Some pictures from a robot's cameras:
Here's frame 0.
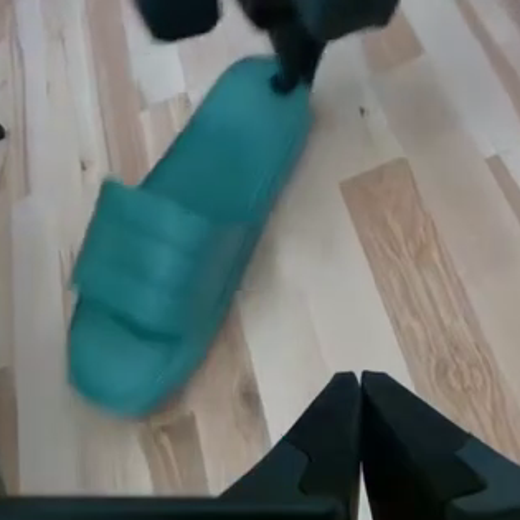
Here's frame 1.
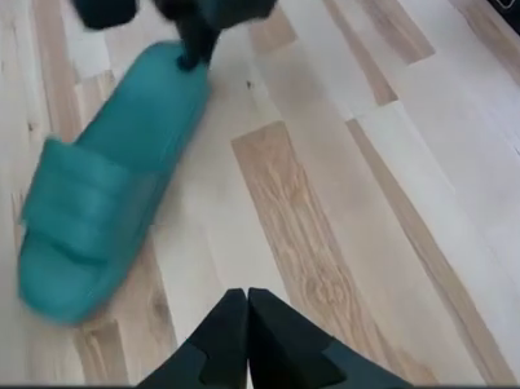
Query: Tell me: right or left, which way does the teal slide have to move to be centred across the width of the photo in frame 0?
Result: Right.
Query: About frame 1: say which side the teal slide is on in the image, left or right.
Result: Left.
